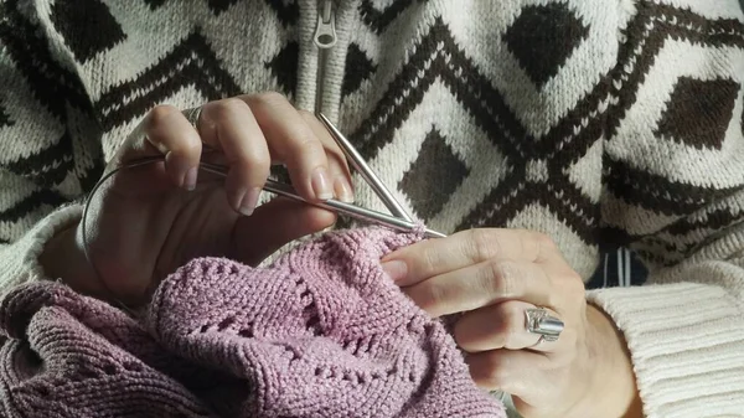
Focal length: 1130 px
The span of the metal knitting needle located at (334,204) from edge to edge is 0.6 cm.
